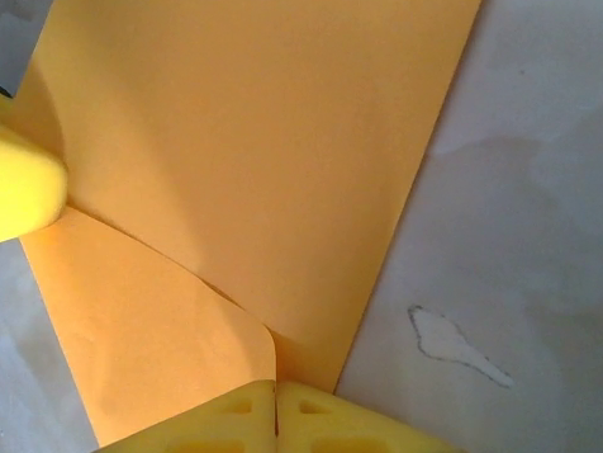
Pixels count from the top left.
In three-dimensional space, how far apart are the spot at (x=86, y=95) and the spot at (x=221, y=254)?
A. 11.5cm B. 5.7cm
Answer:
B. 5.7cm
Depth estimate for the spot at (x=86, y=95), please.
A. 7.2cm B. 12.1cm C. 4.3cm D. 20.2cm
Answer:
B. 12.1cm
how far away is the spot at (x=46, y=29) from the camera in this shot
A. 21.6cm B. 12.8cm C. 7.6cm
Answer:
B. 12.8cm
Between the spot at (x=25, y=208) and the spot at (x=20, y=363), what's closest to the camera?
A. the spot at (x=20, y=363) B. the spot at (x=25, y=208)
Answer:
B. the spot at (x=25, y=208)
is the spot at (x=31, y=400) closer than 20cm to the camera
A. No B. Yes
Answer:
B. Yes
